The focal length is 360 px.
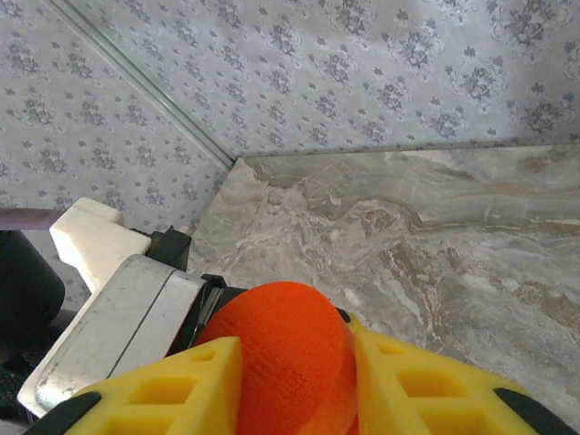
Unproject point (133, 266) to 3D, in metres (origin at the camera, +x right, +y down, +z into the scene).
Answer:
(-0.043, 0.013, 0.097)

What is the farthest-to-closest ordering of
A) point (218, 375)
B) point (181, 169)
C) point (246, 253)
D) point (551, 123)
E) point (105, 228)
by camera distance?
point (181, 169)
point (246, 253)
point (551, 123)
point (105, 228)
point (218, 375)

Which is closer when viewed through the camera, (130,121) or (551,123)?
(551,123)

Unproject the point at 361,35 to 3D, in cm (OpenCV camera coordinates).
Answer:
(8.9, -22.7, 44.1)

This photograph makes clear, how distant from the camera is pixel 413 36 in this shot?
0.411m

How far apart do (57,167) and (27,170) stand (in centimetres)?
4.5

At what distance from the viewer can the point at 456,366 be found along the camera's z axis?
0.233ft

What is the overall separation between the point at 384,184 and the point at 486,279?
0.214 metres

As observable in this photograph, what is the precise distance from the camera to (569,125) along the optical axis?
42.0cm

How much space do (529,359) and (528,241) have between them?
0.129m

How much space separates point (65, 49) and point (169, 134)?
0.242 metres

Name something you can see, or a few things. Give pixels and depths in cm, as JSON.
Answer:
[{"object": "metal corner post", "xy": [159, 93], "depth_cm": 76.4}]

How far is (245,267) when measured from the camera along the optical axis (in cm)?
63.6

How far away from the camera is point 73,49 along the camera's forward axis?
25.82 inches

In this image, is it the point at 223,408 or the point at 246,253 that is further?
the point at 246,253

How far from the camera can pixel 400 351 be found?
0.080 metres

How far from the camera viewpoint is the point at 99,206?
0.387ft

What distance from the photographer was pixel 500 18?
0.353 meters
